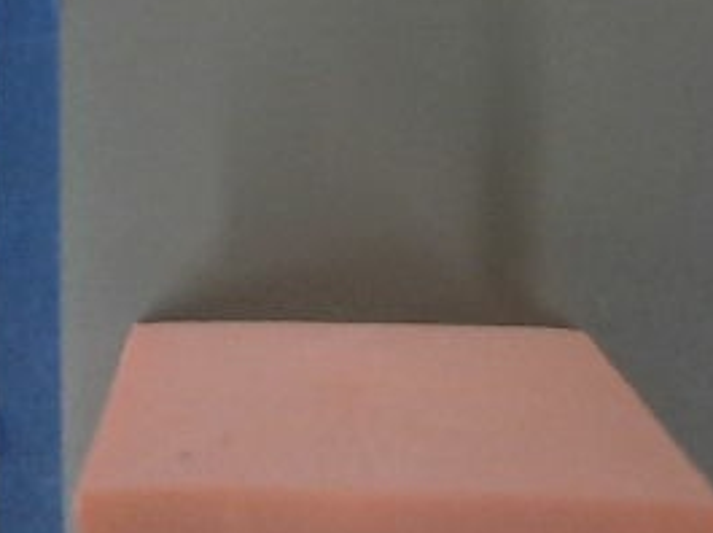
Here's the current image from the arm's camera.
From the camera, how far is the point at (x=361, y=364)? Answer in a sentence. The depth of the point at (x=361, y=364) is 15.7 centimetres.
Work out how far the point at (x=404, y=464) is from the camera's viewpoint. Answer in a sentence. The depth of the point at (x=404, y=464) is 12.5 centimetres.
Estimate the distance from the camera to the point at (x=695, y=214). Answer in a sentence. The point at (x=695, y=214) appears at a camera distance of 17.6 centimetres.
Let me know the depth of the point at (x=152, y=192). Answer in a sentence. Judging by eye, the point at (x=152, y=192) is 17.2 centimetres from the camera.
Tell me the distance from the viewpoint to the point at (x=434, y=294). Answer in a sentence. The estimated depth of the point at (x=434, y=294) from the camera is 17.7 centimetres.
